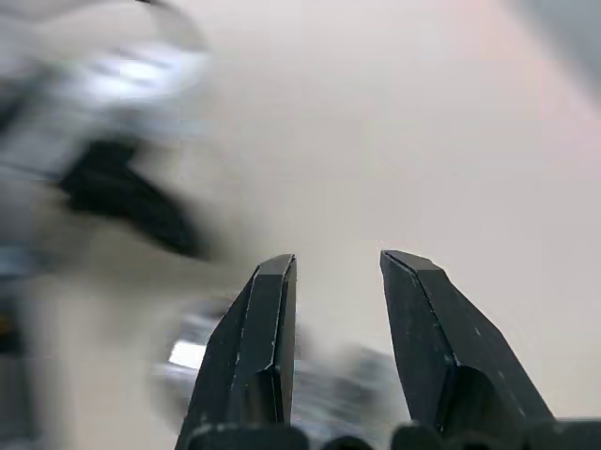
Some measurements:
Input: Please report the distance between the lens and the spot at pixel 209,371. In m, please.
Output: Roughly 0.062 m from the viewpoint.
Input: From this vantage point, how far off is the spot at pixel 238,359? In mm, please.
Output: 63 mm from the camera.
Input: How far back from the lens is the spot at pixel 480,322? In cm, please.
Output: That's 6.7 cm.
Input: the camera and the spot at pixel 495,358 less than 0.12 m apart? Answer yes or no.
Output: yes
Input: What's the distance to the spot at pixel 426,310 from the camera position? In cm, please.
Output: Looks like 7.1 cm.
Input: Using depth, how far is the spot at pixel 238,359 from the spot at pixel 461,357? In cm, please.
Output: That's roughly 3.7 cm.
